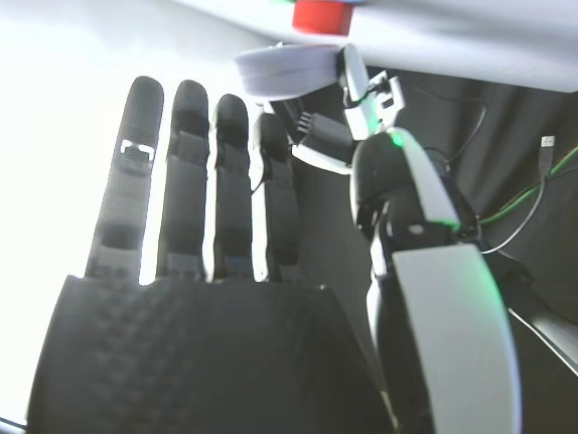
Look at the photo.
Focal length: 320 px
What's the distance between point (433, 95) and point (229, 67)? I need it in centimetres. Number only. 51.7
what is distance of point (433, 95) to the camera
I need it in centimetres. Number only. 82.7
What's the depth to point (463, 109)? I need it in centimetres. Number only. 82.5
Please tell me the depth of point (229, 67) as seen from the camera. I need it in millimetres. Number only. 640
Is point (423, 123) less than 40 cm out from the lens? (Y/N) N
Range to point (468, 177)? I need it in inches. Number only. 33.1
